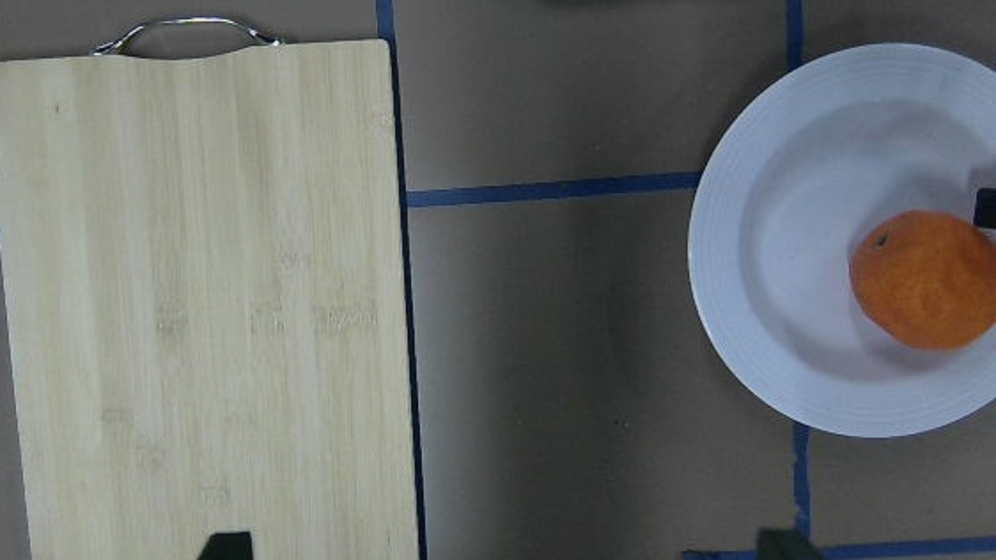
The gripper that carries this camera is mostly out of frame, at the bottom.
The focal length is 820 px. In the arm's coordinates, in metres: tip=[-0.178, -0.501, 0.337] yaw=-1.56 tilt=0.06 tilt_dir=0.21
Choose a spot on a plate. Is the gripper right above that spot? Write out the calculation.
Plate: at (872, 133)
Going straight down, the gripper lands at: (465, 317)
Gap right in the picture ≈ 0.237 m
Gap up in the picture ≈ 0.103 m
Picture right, in the arm's axes = (cos(yaw), sin(yaw)) = (cos(-1.56), sin(-1.56)) = (0.011, -1.000)
Picture up, in the arm's axes = (-sin(yaw), cos(yaw)) = (1.000, 0.011)
Move = gap right * picture right + gap up * picture up = 0.237 * (0.011, -1.000) + 0.103 * (1.000, 0.011) = (0.106, -0.236) m
Target = tip + move = (-0.178, -0.501) + (0.106, -0.236) = (-0.072, -0.737) m
Length of the move = sqrt(0.106^2 + (-0.236)^2) = 0.259 m
Lined up (within 0.02 m)? 0.259 >= 0.02, so no
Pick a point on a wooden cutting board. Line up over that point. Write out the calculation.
Wooden cutting board: at (199, 210)
Going straight down, the gripper lands at: (465, 317)
Gap right in the picture ≈ -0.157 m
Gap up in the picture ≈ 0.070 m
Picture right, in the arm's axes = (cos(yaw), sin(yaw)) = (cos(-1.56), sin(-1.56)) = (0.011, -1.000)
Picture up, in the arm's axes = (-sin(yaw), cos(yaw)) = (1.000, 0.011)
Move = gap right * picture right + gap up * picture up = -0.157 * (0.011, -1.000) + 0.070 * (1.000, 0.011) = (0.068, 0.158) m
Target = tip + move = (-0.178, -0.501) + (0.068, 0.158) = (-0.110, -0.343) m
Length of the move = sqrt(0.068^2 + 0.158^2) = 0.172 m
Already lined up (within 0.02 m)? 0.172 >= 0.02, so no
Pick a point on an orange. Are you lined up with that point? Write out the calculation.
Orange: at (922, 270)
Going straight down, the gripper lands at: (465, 317)
Gap right in the picture ≈ 0.243 m
Gap up in the picture ≈ 0.027 m
Picture right, in the arm's axes = (cos(yaw), sin(yaw)) = (cos(-1.56), sin(-1.56)) = (0.011, -1.000)
Picture up, in the arm's axes = (-sin(yaw), cos(yaw)) = (1.000, 0.011)
Move = gap right * picture right + gap up * picture up = 0.243 * (0.011, -1.000) + 0.027 * (1.000, 0.011) = (0.030, -0.243) m
Target = tip + move = (-0.178, -0.501) + (0.030, -0.243) = (-0.148, -0.744) m
Length of the move = sqrt(0.030^2 + (-0.243)^2) = 0.245 m
Lined up (within 0.02 m)? 0.245 >= 0.02, so no
